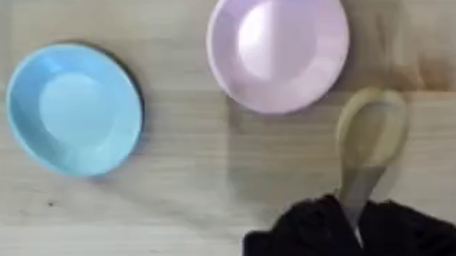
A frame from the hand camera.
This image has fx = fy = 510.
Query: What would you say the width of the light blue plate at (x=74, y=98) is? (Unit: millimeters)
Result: 79 mm
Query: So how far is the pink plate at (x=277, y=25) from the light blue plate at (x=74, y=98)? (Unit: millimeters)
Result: 126 mm
